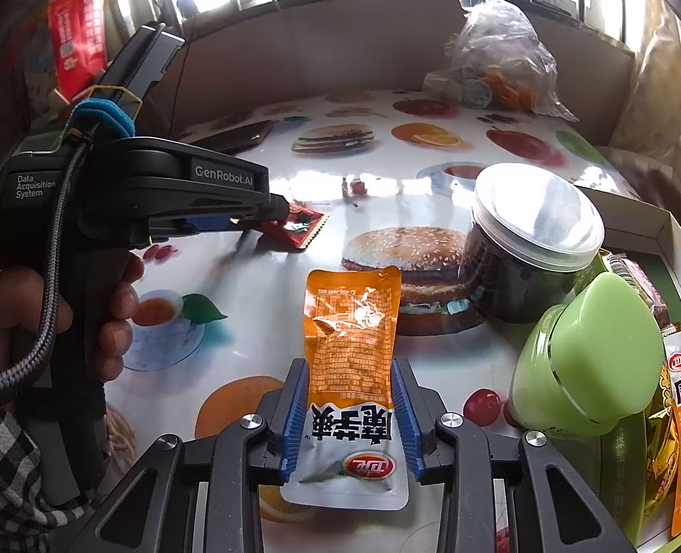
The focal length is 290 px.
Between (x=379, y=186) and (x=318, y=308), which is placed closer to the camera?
(x=318, y=308)

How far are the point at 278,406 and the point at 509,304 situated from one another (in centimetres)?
11.9

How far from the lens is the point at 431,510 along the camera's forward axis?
0.085 m

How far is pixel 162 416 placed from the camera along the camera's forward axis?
0.128 metres

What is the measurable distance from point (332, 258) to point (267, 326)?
0.192 feet

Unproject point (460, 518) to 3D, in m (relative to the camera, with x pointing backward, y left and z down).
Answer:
(-0.037, -0.023, 0.047)

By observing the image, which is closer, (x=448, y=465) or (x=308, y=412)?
(x=448, y=465)

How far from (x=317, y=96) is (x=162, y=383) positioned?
1.639ft

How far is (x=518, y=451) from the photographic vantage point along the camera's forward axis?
58mm

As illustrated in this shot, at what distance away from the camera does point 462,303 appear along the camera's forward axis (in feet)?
0.479

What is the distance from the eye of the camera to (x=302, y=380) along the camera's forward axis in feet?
0.322

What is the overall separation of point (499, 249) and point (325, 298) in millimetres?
85

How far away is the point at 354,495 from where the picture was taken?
83mm

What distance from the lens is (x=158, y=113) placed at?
1.517 feet

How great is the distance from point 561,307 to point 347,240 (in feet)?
0.445

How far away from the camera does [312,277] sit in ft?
0.497

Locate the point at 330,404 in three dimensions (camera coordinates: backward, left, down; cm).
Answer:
(-10.4, 0.4, 5.0)

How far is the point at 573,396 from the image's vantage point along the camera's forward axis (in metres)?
0.063

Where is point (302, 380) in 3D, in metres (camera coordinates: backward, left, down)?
(-0.099, 0.014, 0.038)

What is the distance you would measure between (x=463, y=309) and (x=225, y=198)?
0.128m

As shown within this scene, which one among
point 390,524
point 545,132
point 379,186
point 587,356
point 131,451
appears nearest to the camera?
point 587,356

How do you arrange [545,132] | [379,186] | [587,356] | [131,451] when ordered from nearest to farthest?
[587,356] → [131,451] → [379,186] → [545,132]

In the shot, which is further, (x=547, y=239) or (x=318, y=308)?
(x=318, y=308)
